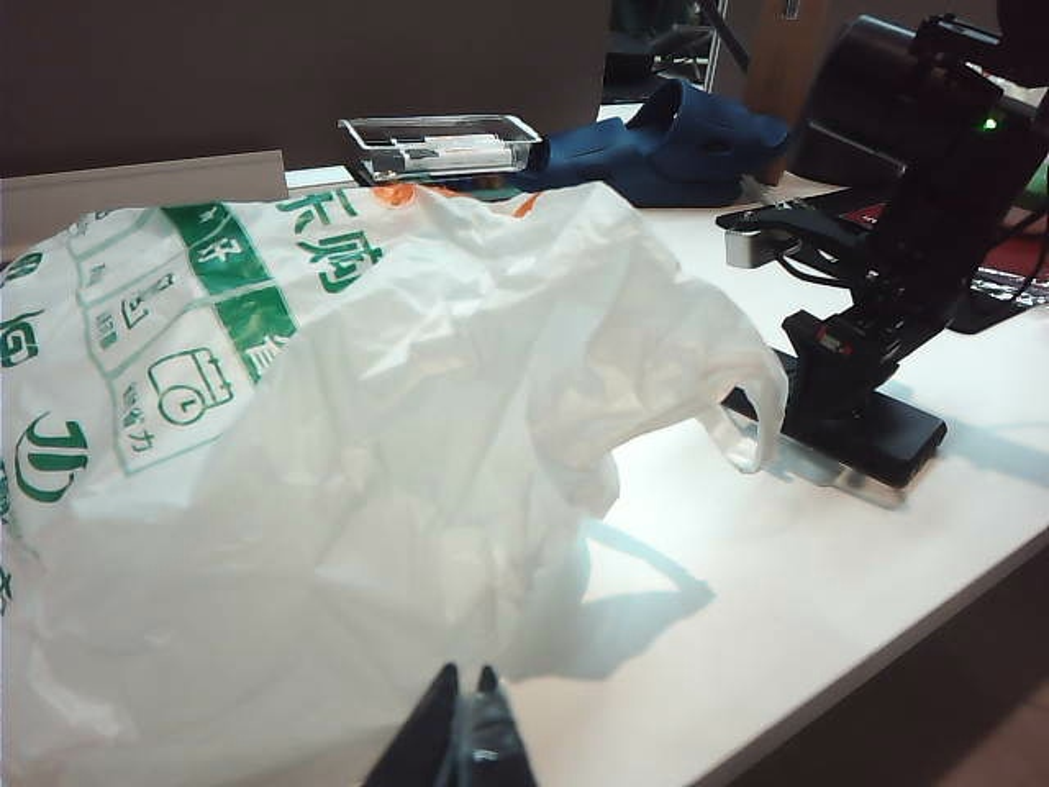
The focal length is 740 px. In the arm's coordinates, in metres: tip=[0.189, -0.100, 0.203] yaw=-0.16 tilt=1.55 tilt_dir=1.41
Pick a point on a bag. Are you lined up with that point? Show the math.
Bag: pixel (328, 461)
Spot straight below the gripper: below the picture
Gap right in the picture: about -0.054 m
Gap up in the picture: about 0.119 m
Picture right, in the arm's axes = (cos(yaw), sin(yaw)) = (cos(-0.16), sin(-0.16)) = (0.987, -0.159)
Picture up, in the arm's axes = (-sin(yaw), cos(yaw)) = (0.159, 0.987)
Move = gap right * picture right + gap up * picture up = -0.054 * (0.987, -0.159) + 0.119 * (0.159, 0.987) = (-0.034, 0.126) m
Target = tip + move = (0.189, -0.100) + (-0.034, 0.126) = (0.155, 0.026) m
Distance to move = sqrt((-0.034)^2 + 0.126^2) = 0.131 m
Lined up (within 0.02 m)? 0.131 >= 0.02, so no
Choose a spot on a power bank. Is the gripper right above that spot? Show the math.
Power bank: pixel (887, 436)
Spot straight below the gripper: below the picture
Gap right in the picture: about 0.215 m
Gap up in the picture: about 0.313 m
Picture right, in the arm's axes = (cos(yaw), sin(yaw)) = (cos(-0.16), sin(-0.16)) = (0.987, -0.159)
Picture up, in the arm's axes = (-sin(yaw), cos(yaw)) = (0.159, 0.987)
Move = gap right * picture right + gap up * picture up = 0.215 * (0.987, -0.159) + 0.313 * (0.159, 0.987) = (0.262, 0.275) m
Target = tip + move = (0.189, -0.100) + (0.262, 0.275) = (0.451, 0.175) m
Distance to move = sqrt(0.262^2 + 0.275^2) = 0.380 m
Lined up (within 0.02 m)? 0.380 >= 0.02, so no
